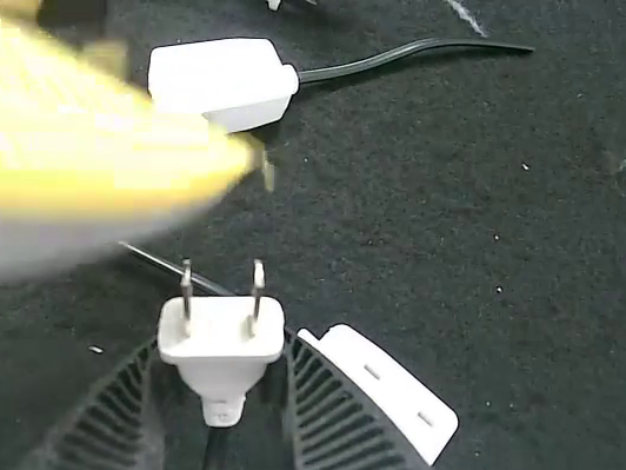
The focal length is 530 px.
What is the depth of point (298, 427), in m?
0.10
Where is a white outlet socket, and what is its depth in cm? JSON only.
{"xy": [220, 80], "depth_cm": 19.3}
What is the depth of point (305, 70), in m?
0.23
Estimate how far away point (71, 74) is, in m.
0.06
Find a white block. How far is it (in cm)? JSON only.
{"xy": [383, 390], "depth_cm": 17.0}
